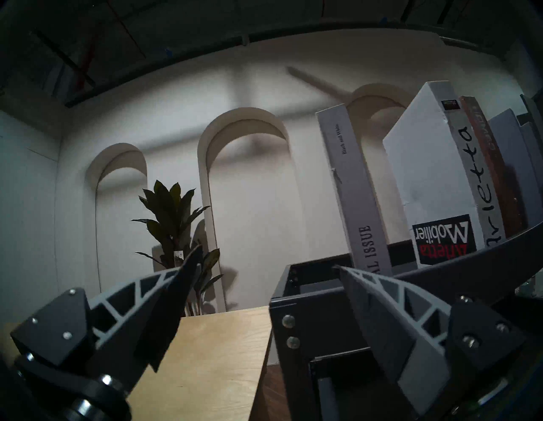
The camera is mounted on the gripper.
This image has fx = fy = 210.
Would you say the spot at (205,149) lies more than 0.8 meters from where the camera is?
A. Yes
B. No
A

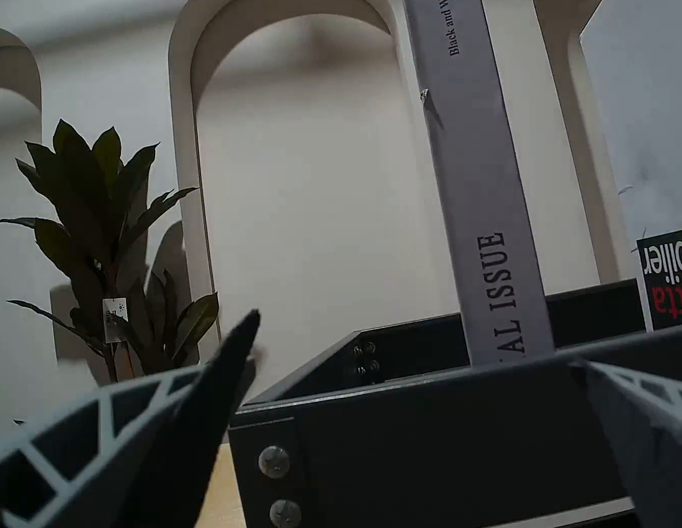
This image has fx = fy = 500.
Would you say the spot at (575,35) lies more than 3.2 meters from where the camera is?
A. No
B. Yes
A

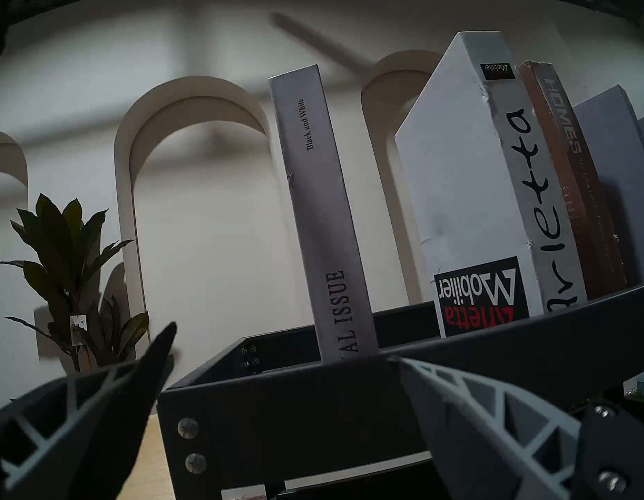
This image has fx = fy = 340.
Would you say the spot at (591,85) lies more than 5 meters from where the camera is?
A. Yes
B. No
B

